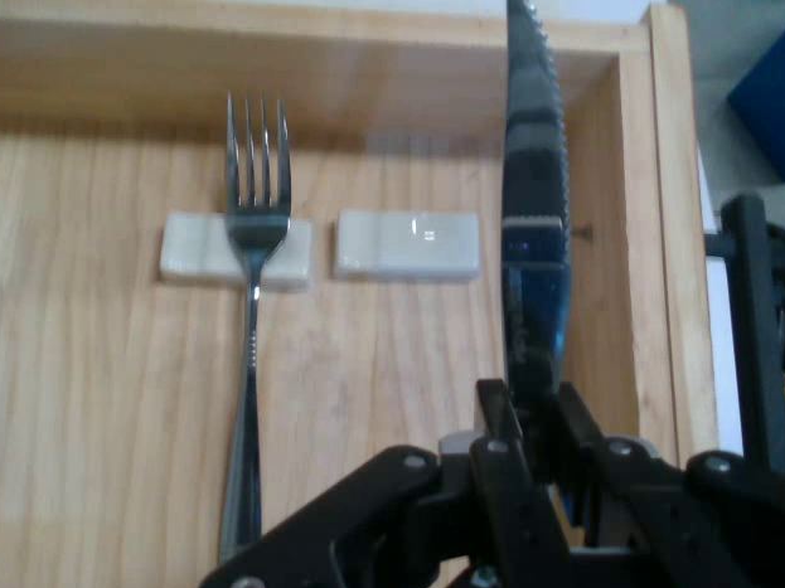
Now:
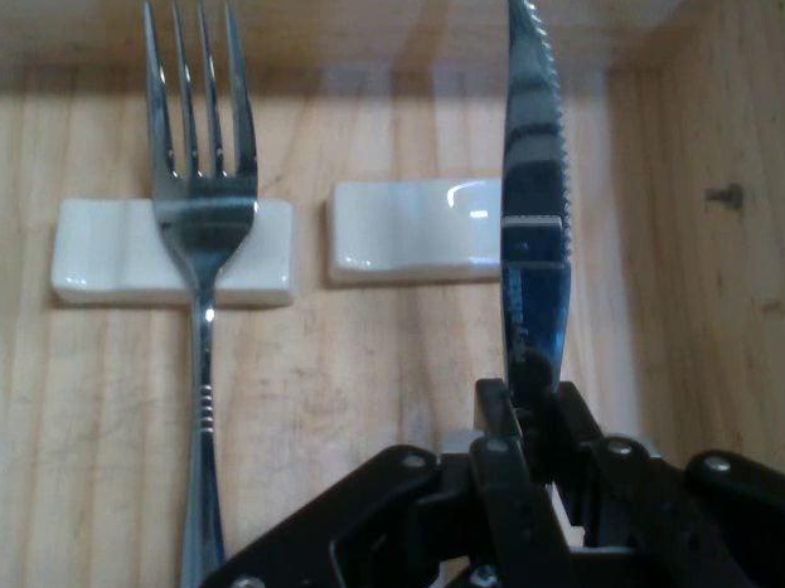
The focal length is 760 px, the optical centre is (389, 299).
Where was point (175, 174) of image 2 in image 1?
[240, 198]
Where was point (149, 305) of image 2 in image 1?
[217, 284]
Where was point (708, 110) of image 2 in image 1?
[583, 176]
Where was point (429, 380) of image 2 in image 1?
[395, 343]
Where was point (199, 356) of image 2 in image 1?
[249, 319]
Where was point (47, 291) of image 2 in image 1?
[154, 273]
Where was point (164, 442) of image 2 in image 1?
[223, 372]
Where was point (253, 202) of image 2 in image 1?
[288, 219]
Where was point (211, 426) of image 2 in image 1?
[254, 362]
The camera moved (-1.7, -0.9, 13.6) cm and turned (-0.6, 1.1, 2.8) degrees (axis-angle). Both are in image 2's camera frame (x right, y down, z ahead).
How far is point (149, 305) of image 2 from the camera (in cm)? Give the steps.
Match in image 1: (217, 284)
Lens distortion: small
Without the rotation = (217, 284) rotated by (0.6, -1.1, -2.8) degrees = (201, 285)
Parallax in x = 201 - 149 = 52 px
Pixels from centre = 201 - 389 = -188 px
Depth = (focal length * move right - pixels from centre * move ahead) / parallax = (760 * (-1.7) - (-188) * 13.6) / 52 = (-1292 - (-2556.8)) / 52 = 1264.8 / 52 = 24.3 cm
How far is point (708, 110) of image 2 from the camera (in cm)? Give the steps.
Match in image 1: (583, 176)
Lens distortion: small
Without the rotation = (583, 176) rotated by (0.6, -1.1, -2.8) degrees = (561, 159)
Parallax in x = 561 - 708 = -147 px
Pixels from centre = 561 - 389 = 172 px
Depth = (focal length * move right - pixels from centre * move ahead) / parallax = (760 * (-1.7) - 172 * 13.6) / (-147) = (-1292 - 2339.2) / (-147) = -3631.2 / (-147) = 24.7 cm
